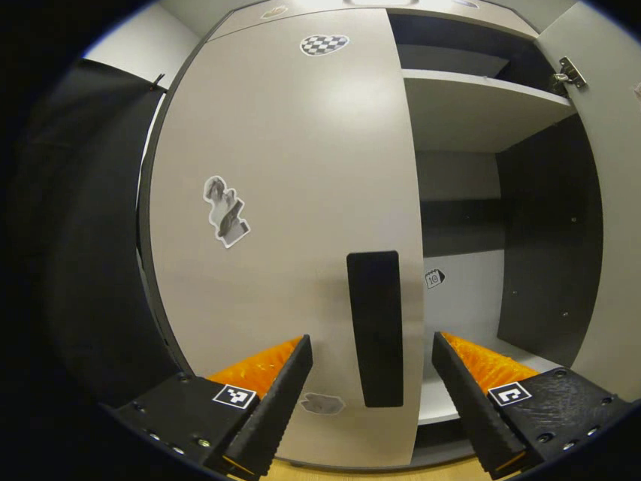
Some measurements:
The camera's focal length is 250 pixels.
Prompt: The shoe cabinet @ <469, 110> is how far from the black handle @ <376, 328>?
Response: Roughly 302 millimeters

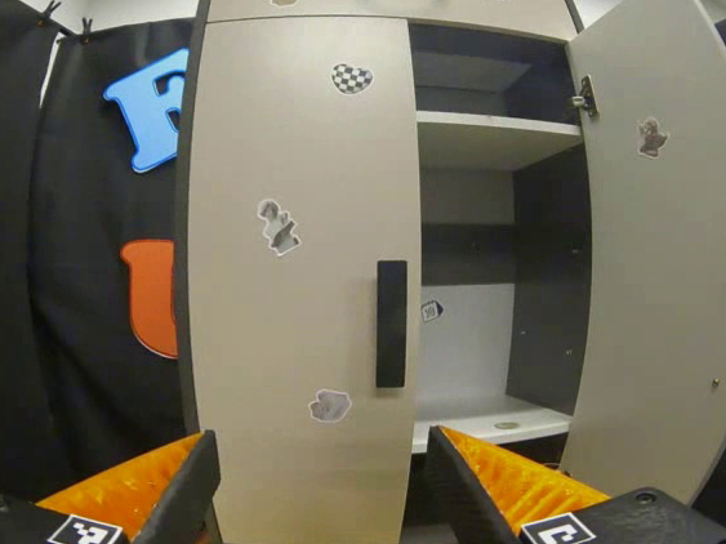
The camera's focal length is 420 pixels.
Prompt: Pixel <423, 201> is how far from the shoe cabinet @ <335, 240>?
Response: Roughly 341 millimeters

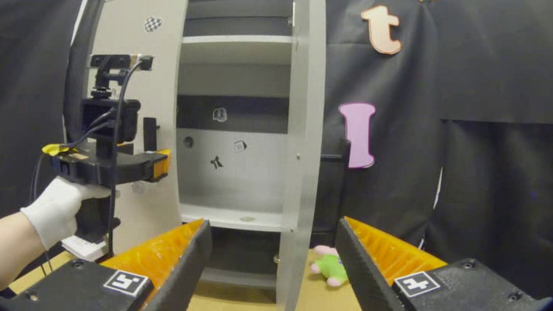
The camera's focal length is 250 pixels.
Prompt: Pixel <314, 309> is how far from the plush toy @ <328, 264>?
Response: Roughly 49 millimeters

